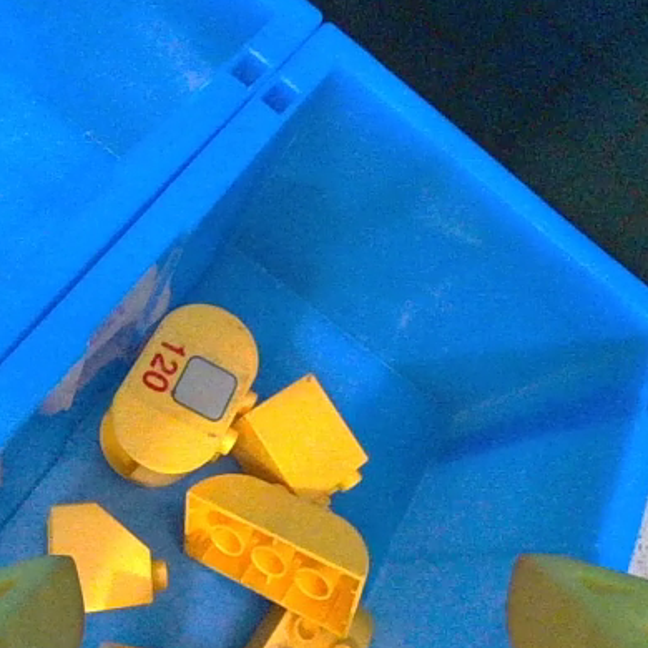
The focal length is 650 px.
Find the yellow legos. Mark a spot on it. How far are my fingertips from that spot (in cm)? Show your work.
Where the fingertips would meet: at (294, 588), depth: about 9.3 cm
Yellow legos: at (274, 549), depth: about 20.8 cm
Forward = object depth - fingertip depth = 20.8 - 9.3 = 11.5 cm
Right of the fingertips: about -0.5 cm
Down from the fingertips: about 3.0 cm
Total distance = sqrt(forward^2 + right^2 + down^2) = sqrt(11.5^2 + (-0.5)^2 + 3.0^2) = 11.9 cm
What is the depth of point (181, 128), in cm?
16.2
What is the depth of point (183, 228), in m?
0.153
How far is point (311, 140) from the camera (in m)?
0.214
